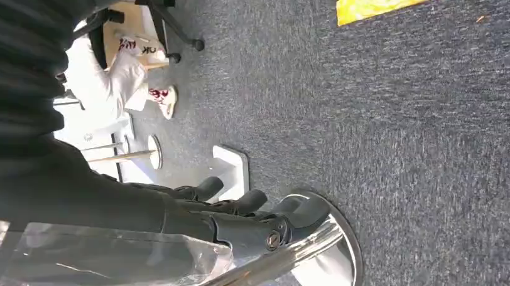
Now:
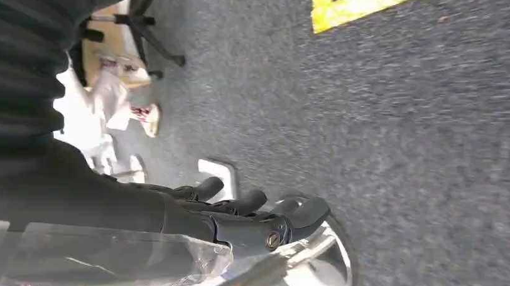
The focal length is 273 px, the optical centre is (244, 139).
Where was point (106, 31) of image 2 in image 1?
[126, 11]
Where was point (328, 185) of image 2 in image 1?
[341, 183]
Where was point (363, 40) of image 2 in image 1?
[389, 36]
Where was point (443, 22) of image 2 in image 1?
[480, 22]
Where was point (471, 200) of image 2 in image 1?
[491, 214]
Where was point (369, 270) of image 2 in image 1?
[376, 270]
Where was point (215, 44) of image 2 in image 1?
[234, 30]
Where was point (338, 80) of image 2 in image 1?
[360, 77]
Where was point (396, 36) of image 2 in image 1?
[426, 35]
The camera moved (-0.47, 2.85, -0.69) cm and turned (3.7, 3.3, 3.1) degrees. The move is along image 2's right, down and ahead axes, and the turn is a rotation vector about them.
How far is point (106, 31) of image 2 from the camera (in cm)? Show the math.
In image 1: (126, 11)
Lens distortion: small
With the camera's turn undone = (126, 11) rotated by (-3.7, -3.3, -3.1) degrees = (104, 36)
Disparity in y = 36 − 31 = 5 px, too small to triangulate
Estimated depth ≈ 158.1 cm
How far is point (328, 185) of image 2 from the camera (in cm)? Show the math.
In image 1: (341, 183)
Lens distortion: small
With the camera's turn undone = (341, 183) rotated by (-3.7, -3.3, -3.1) degrees = (327, 195)
Disparity in y = 195 − 185 = 10 px
Pixels from centre = 195 − 139 = 56 px
Depth = (focal length × move down − pixels from centre × move ahead) ÷ disparity = (273 × 2.85 − 56 × (-0.69)) ÷ 10 = (778.05 − (-38.64)) ÷ 10 = 816.69 ÷ 10 = 81.7 cm
